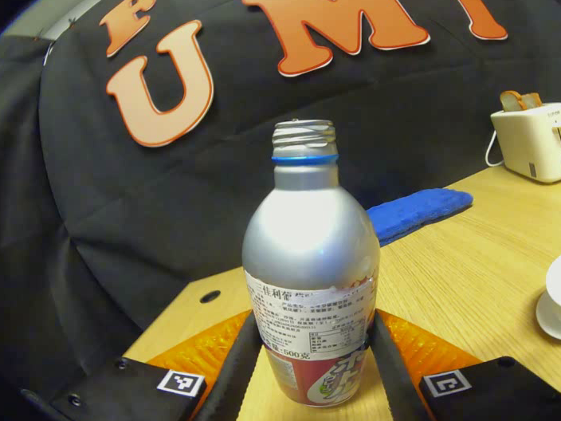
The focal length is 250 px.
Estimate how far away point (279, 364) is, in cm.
9.9
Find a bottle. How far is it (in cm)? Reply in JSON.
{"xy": [311, 249], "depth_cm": 8.0}
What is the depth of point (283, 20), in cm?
35.4
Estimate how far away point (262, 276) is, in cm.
8.4
